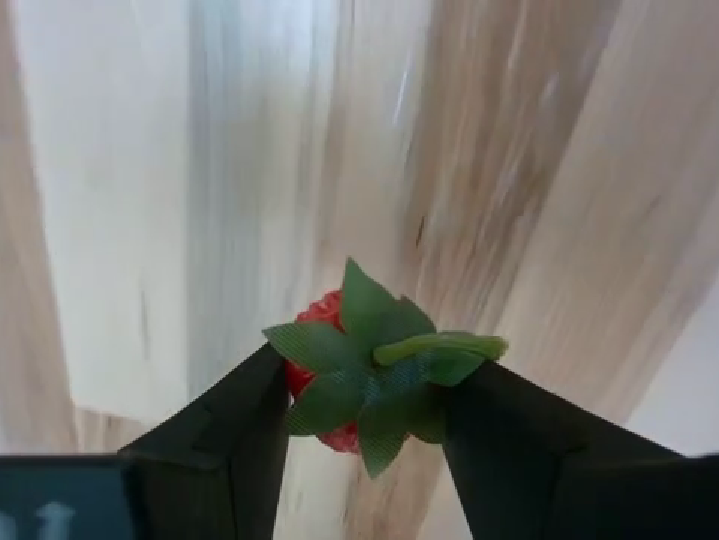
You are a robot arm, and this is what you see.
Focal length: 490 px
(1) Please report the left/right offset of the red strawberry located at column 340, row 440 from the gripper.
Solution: Left: 0.2 inches
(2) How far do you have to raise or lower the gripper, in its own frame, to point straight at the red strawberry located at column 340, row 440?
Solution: Down: 0.3 inches
